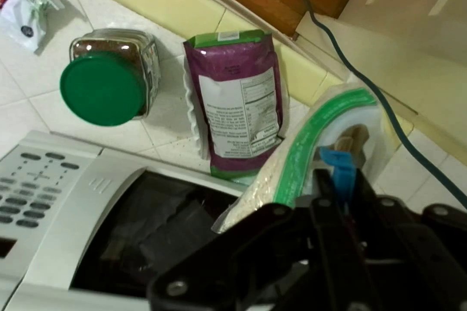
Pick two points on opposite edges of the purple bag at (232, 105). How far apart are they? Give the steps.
Real size: about 12.5 cm
Opposite edges: (193, 113), (288, 96)
Size in the image = sqrt((288 - 193)^2 + (113 - 96)^2) = 97 px
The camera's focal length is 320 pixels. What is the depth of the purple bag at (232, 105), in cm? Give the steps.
Distance from the camera = focal length * real size / size in the image = 320 * 12.5 / 97 = 41.2 cm
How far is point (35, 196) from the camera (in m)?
0.300
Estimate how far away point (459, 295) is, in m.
0.072
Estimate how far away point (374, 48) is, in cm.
75.4
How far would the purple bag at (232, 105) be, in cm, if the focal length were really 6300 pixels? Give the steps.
Distance from the camera = focal length * real size / size in the image = 6300 * 12.5 / 97 = 811.9 cm
